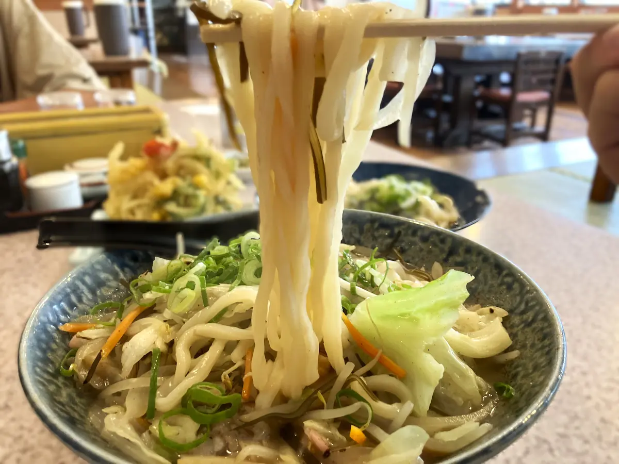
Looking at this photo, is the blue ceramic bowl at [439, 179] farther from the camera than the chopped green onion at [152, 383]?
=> Yes.
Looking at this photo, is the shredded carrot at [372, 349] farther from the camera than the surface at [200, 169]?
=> No.
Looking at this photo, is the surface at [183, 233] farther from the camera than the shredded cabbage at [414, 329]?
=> Yes.
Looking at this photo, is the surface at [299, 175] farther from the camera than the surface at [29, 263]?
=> No.
